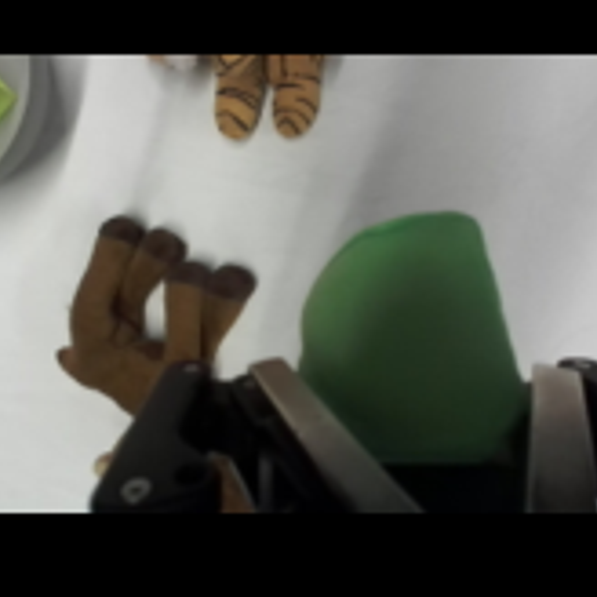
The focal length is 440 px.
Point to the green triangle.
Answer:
(409, 333)

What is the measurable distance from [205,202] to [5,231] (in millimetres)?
156

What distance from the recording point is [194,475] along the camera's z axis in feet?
0.271

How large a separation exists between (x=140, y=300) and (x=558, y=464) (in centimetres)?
28.8

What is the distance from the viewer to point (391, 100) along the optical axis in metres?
0.315

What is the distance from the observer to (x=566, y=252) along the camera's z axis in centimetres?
33.5

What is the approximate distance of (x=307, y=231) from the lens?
32.8cm

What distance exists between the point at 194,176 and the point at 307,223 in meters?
0.091

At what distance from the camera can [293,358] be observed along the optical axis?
1.127 feet

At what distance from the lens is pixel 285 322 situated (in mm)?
339

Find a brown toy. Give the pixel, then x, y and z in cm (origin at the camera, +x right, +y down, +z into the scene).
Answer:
(143, 314), at (-11.8, 1.2, 32.8)

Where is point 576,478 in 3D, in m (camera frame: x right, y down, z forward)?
(0.047, 0.031, 0.079)

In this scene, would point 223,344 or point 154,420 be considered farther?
point 223,344

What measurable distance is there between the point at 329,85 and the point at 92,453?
34.0cm

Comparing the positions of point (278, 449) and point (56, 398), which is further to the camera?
point (56, 398)

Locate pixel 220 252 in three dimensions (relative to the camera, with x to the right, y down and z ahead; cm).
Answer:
(-5.9, -3.5, 32.9)

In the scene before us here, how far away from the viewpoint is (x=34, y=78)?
25.8cm

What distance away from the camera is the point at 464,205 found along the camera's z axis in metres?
0.328

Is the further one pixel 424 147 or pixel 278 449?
pixel 424 147
